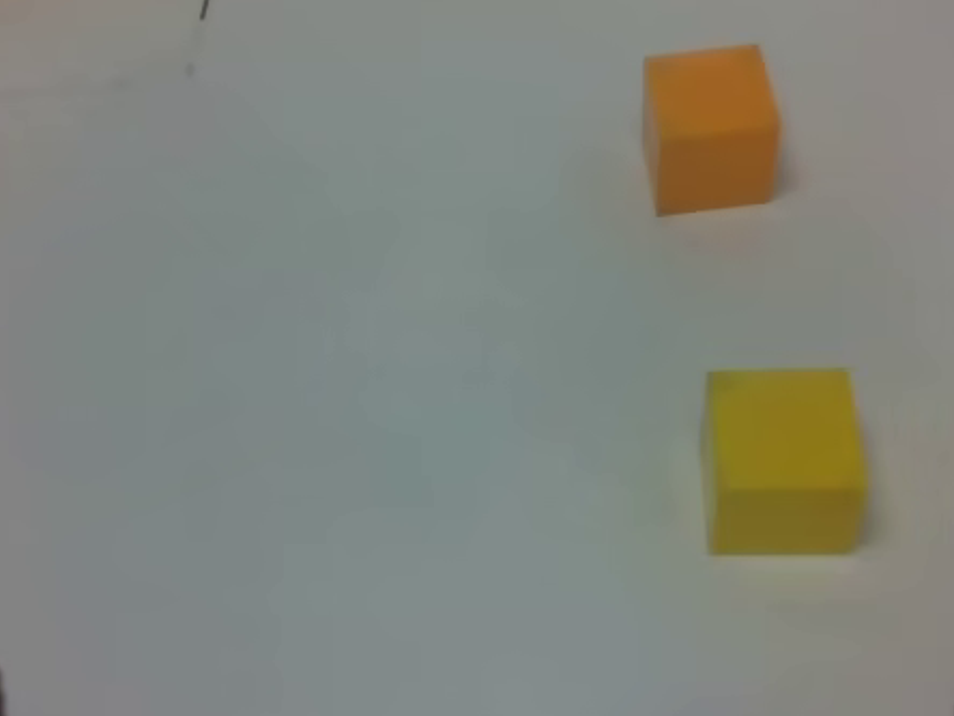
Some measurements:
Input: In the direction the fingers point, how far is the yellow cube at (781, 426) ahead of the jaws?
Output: 8 in
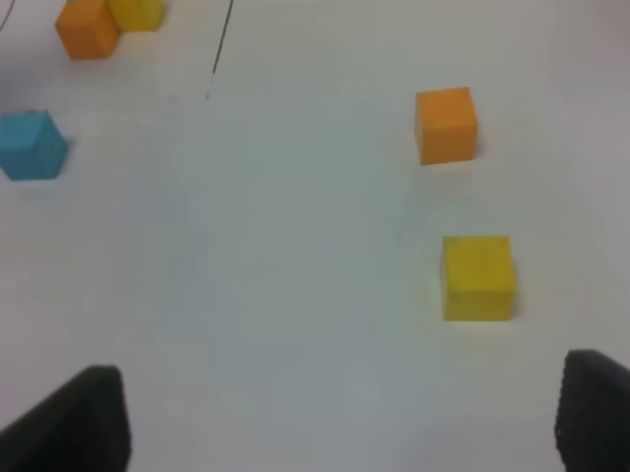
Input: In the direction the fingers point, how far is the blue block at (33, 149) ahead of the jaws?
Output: 13 in
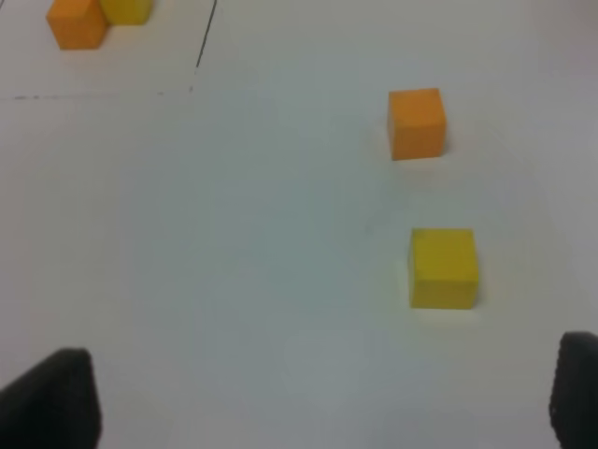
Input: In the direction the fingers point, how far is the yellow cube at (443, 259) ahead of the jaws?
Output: 8 in
